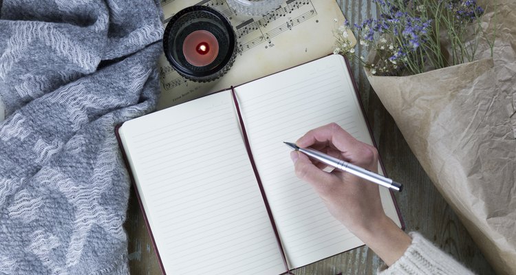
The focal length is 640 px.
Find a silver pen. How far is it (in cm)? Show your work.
Location: (348, 168)
Opposite edges: (283, 141), (402, 188)
Apparent size = sqrt((402 - 283)^2 + (188 - 141)^2) = 128 px
Physical size ≈ 12.9 cm
Depth = focal length * physical size / apparent size = 640 * 12.9 / 128 = 64.5 cm
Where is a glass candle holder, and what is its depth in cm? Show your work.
Location: (199, 43)
Opposite edges: (181, 9), (218, 77)
Apparent size = sqrt((218 - 181)^2 + (77 - 9)^2) = 77 px
Physical size ≈ 8.9 cm
Depth = focal length * physical size / apparent size = 640 * 8.9 / 77 = 74.0 cm
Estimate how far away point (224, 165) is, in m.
0.742
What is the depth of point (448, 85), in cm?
64.7
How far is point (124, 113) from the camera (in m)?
0.747
